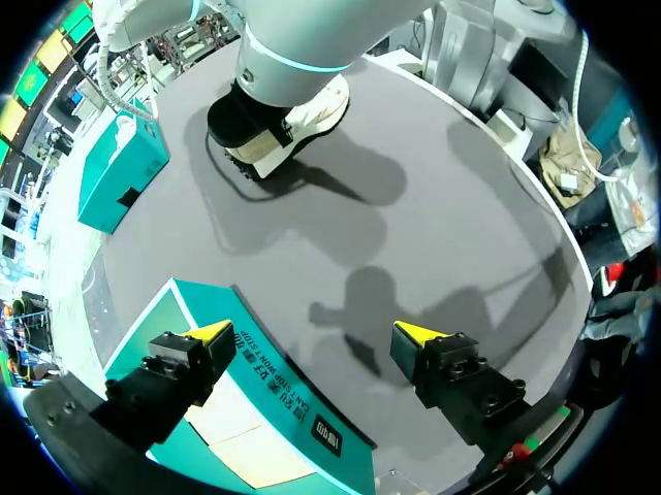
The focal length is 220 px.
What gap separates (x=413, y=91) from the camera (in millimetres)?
397

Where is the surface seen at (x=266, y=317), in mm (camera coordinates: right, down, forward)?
(-87, 108, 316)

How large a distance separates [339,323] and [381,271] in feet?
0.32

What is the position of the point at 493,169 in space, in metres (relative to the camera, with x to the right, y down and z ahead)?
(0.349, -0.159, 0.328)

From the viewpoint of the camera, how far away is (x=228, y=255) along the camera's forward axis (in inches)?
13.70

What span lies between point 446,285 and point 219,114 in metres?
0.39

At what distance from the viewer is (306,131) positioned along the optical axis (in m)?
0.35

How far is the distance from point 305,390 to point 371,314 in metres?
0.15

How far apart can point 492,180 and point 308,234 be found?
0.38m

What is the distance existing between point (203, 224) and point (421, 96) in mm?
560

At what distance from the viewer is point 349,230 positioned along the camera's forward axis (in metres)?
0.33

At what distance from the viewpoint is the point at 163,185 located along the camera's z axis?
41.5cm

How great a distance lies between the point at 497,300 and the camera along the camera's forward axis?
0.27m

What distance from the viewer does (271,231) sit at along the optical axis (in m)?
0.35

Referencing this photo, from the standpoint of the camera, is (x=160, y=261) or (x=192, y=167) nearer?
(x=160, y=261)

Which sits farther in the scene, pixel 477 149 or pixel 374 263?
pixel 477 149

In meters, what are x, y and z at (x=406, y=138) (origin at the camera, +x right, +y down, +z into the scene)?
(0.159, -0.209, 0.363)

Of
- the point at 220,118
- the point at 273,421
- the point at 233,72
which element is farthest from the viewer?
the point at 233,72

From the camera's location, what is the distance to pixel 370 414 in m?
0.26

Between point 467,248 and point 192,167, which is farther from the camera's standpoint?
point 192,167

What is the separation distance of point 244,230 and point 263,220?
39 mm

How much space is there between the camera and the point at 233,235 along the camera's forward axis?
0.35 metres

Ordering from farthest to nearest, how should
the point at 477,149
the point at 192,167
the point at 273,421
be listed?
the point at 192,167
the point at 477,149
the point at 273,421
